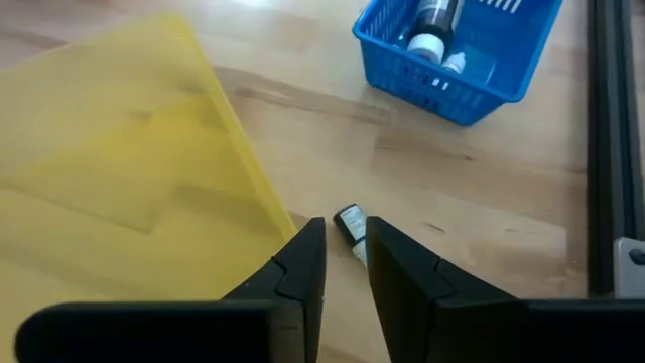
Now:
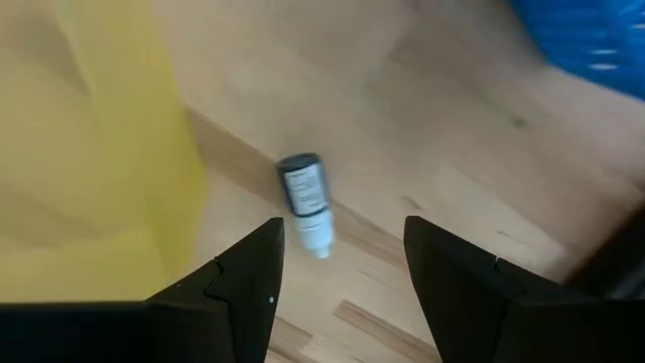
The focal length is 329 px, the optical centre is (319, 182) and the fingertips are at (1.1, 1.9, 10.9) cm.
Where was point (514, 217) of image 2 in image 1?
[510, 215]
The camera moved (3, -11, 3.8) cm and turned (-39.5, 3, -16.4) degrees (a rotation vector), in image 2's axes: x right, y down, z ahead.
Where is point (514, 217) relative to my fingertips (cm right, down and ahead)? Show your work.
Same point in image 1: (510, 215)
Lens distortion: small
Corrected for the turn = (510, 215) rotated by (39.5, -3, 16.4) degrees = (526, 31)
Parallax in y = 31 - 217 = -186 px
Pixels from centre = 31 - 182 = -151 px
Depth = (focal length * move down - pixels from centre * move ahead) / parallax = (329 * (-11) - (-151) * 3.8) / (-186) = (-3619 - (-573.8)) / (-186) = -3045.2 / (-186) = 16.4 cm
Right of the camera = (x - centre x) * depth / focal length = (514 - 319) * 16.4 / 329 = 9.7 cm
Down from the camera = (y - centre y) * depth / focal length = (217 - 182) * 16.4 / 329 = 1.7 cm
From the fingertips = (right, down, depth) - fingertips = (9.7, 1.7, 16.4) - (1.1, 1.9, 10.9) = (8.6, -0.2, 5.5) cm
Between the fingers? no
